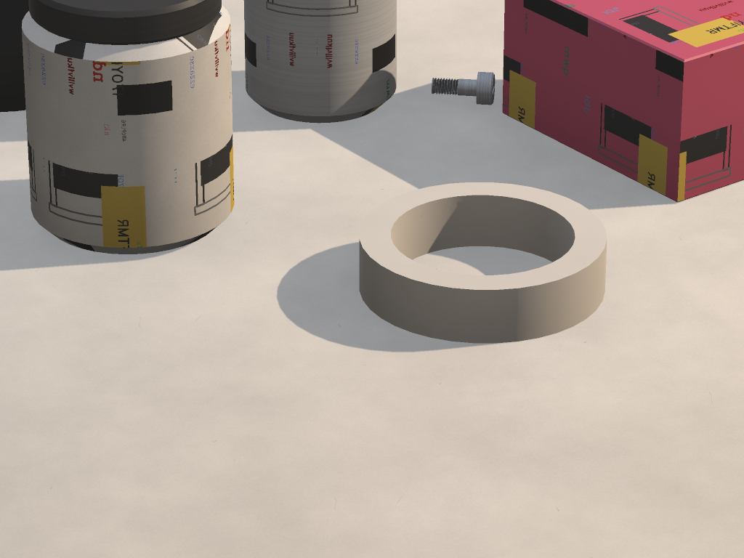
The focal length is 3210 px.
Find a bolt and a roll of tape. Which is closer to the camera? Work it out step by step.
Bolt: at (468, 87), depth ≈ 149.9 cm
Roll of tape: at (482, 296), depth ≈ 128.0 cm
Depths: 128.0 < 149.9
Closer: roll of tape
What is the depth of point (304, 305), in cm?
131.9
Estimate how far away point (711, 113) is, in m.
1.399
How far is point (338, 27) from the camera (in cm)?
145.9
